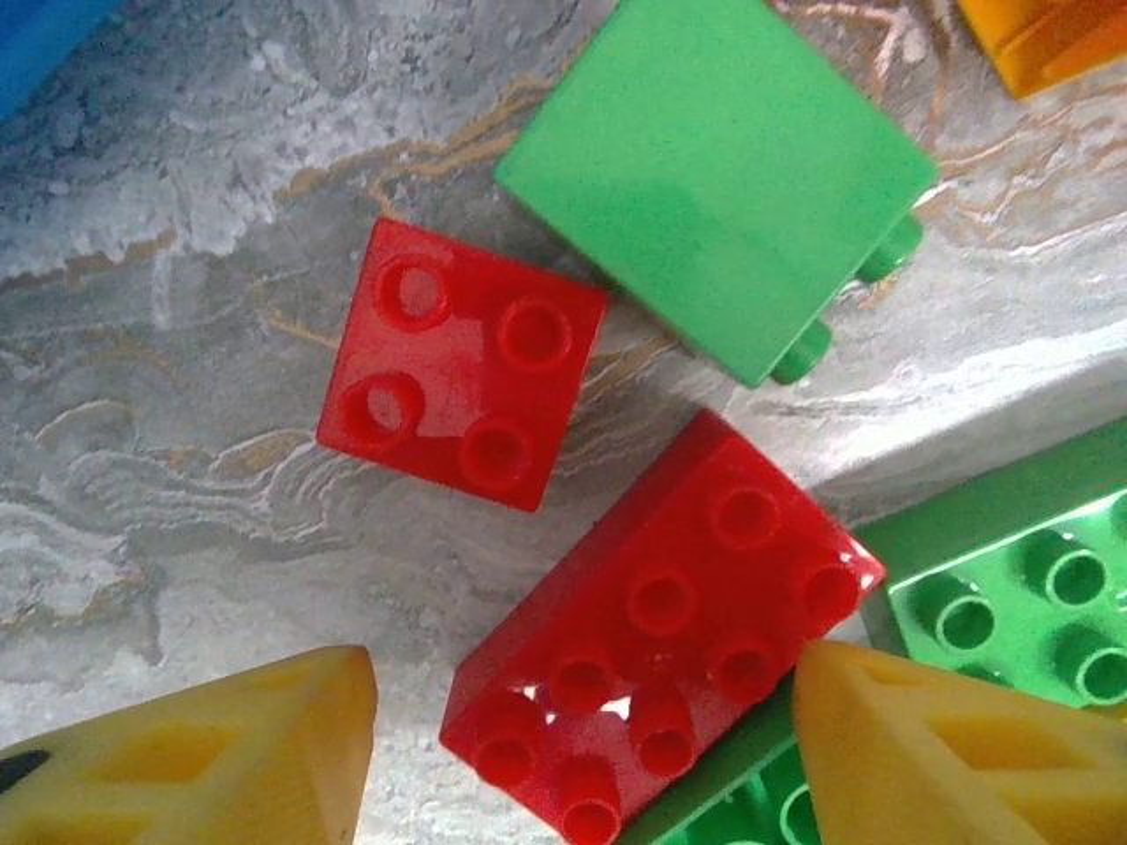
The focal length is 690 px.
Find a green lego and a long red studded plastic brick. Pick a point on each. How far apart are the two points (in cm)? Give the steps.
Green lego: at (701, 154), depth ≈ 7.4 cm
Long red studded plastic brick: at (678, 611), depth ≈ 9.6 cm
Offset in the image plane ≈ 5.5 cm
Depth offset = 9.6 - 7.4 = 2.2 cm
Straight-line distance = √(offset in the image plane² + depth offset²) = √(5.5² + 2.2²) = 5.9 cm
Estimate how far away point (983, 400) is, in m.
0.112
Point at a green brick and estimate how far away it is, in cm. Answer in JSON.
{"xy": [745, 796], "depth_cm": 10.7}
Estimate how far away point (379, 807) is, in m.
0.125
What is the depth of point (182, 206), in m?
0.104
